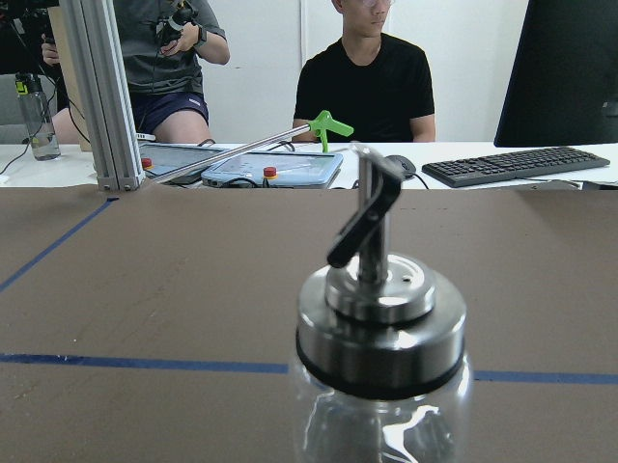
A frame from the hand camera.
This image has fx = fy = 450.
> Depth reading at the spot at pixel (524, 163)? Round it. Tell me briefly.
From where the picture was taken, the spot at pixel (524, 163) is about 108cm away.
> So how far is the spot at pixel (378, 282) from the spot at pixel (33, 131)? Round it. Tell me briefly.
The distance of the spot at pixel (378, 282) from the spot at pixel (33, 131) is about 139cm.
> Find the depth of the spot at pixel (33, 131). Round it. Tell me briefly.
The camera is separated from the spot at pixel (33, 131) by 124cm.
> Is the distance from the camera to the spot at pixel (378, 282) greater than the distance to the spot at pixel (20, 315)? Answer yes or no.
No.
